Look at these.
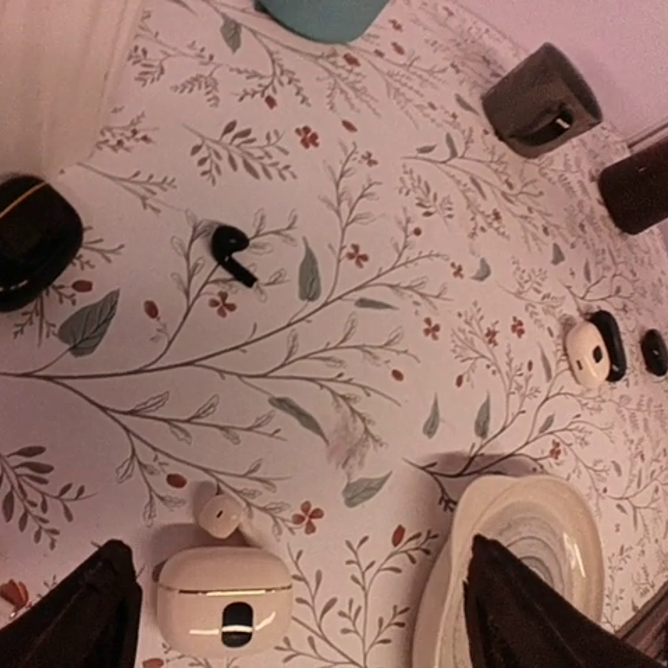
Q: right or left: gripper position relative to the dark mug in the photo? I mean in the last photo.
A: left
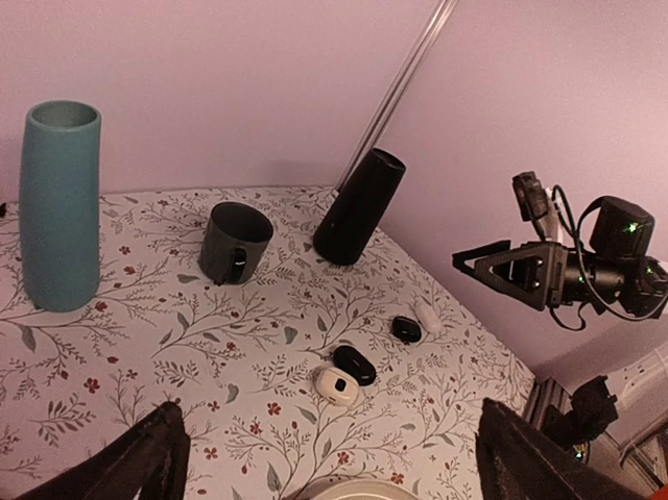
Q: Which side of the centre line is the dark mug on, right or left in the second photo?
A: left
